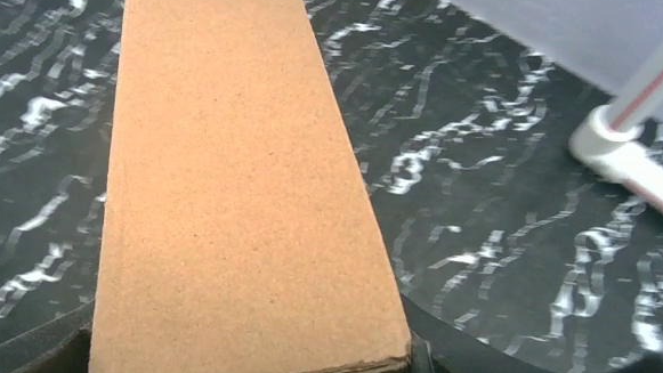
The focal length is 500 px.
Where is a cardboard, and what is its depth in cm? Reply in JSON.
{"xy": [249, 359], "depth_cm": 8.9}
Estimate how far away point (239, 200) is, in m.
0.112
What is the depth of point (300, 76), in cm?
13.8
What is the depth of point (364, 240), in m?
0.106
